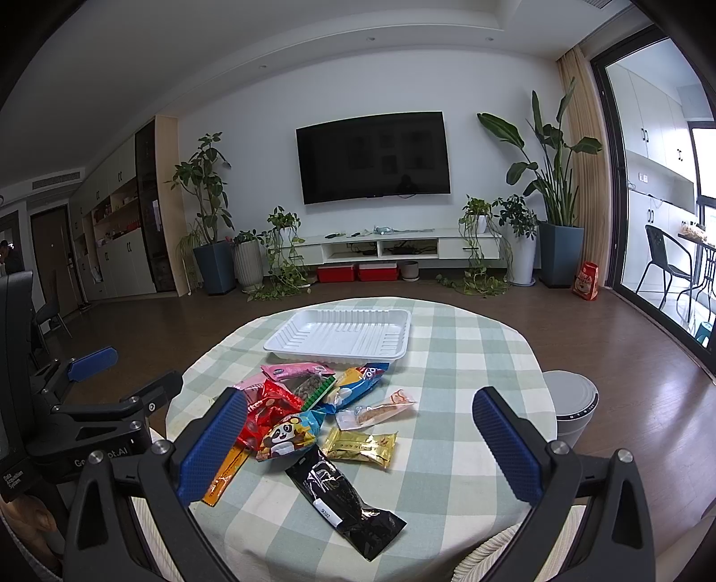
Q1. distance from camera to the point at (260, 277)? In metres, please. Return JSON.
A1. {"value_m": 2.60}

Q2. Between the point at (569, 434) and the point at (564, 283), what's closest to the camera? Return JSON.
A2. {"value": "point at (569, 434)"}

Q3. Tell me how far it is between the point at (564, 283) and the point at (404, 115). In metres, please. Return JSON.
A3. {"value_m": 2.00}

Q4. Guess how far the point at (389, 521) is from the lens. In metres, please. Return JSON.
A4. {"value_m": 0.21}

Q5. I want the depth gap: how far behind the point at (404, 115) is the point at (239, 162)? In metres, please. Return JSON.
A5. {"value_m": 0.48}

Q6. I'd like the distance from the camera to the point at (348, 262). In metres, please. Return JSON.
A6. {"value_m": 2.48}

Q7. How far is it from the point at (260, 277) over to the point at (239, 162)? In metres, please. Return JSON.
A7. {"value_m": 1.29}

